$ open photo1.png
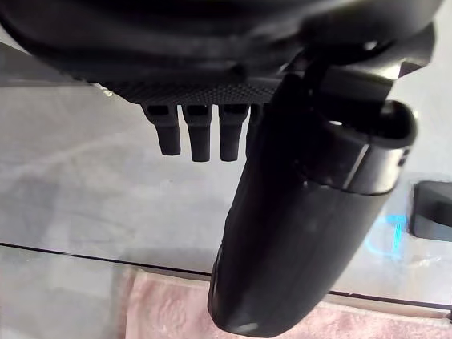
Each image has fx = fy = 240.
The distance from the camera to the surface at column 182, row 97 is 3 inches.
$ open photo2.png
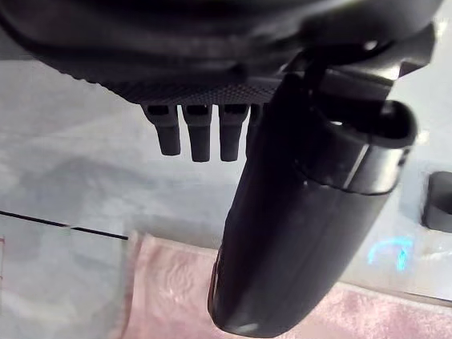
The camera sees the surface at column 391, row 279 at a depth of 10 inches.
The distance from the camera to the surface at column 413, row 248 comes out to 10 inches.
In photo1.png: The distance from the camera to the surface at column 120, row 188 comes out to 14 inches.
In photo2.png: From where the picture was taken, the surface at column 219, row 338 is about 10 inches away.
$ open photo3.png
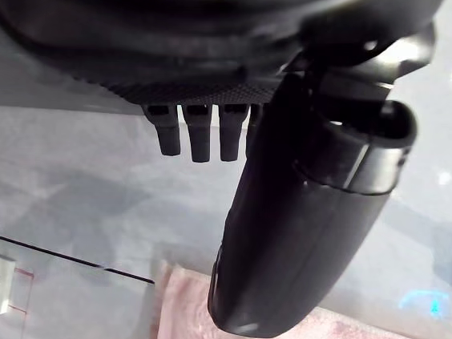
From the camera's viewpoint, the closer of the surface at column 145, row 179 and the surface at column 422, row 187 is the surface at column 422, row 187.
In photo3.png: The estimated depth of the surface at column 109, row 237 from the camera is 15 inches.
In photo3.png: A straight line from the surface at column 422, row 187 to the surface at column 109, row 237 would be 17 inches long.
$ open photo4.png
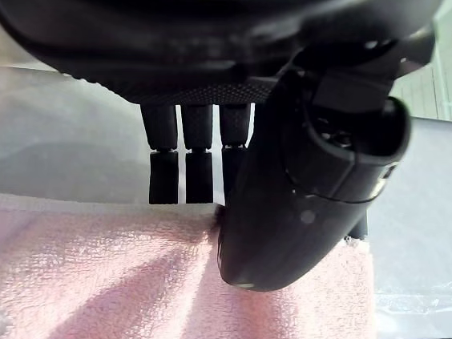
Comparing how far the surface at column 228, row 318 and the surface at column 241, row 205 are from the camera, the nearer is the surface at column 241, row 205.
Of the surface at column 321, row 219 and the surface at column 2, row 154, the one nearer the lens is the surface at column 321, row 219.
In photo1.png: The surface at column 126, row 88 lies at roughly 3 inches from the camera.
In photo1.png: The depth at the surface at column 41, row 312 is 15 inches.
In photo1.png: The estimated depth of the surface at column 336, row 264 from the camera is 2 inches.
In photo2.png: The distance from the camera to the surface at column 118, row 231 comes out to 14 inches.
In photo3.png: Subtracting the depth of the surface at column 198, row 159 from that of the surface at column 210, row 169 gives 7 inches.
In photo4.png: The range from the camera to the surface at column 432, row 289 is 9 inches.
